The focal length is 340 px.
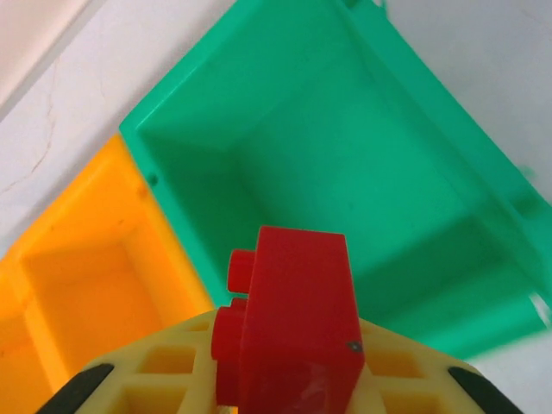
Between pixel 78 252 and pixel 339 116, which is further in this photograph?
pixel 78 252

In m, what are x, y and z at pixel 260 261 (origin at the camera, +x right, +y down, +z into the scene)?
(-0.003, 0.011, 0.071)

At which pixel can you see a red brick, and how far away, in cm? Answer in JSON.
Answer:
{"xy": [297, 319], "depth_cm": 6.0}

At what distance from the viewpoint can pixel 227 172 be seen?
21.3cm

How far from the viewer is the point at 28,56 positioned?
0.320 metres

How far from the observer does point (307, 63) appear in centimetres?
17.9

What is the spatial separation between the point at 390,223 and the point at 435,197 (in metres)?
0.027

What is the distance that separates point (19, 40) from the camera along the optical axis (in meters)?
0.308

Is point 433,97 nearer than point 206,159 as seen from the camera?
Yes

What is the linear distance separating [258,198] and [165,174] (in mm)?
75

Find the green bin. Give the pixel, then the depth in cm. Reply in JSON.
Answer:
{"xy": [345, 172], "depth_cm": 19.7}

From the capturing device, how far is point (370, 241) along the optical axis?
0.193m

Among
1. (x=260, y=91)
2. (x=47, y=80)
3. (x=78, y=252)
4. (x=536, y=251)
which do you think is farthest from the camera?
(x=47, y=80)

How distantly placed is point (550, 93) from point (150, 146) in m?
0.192

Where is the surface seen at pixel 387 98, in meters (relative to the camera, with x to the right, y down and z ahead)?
(0.061, -0.058, 0.180)

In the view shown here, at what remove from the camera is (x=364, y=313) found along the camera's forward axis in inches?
7.70

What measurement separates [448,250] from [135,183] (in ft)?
0.532

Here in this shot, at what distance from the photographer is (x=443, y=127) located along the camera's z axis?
109mm

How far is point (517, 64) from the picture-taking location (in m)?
0.163

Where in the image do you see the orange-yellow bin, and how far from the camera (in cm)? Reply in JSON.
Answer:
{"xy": [86, 285], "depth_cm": 22.7}
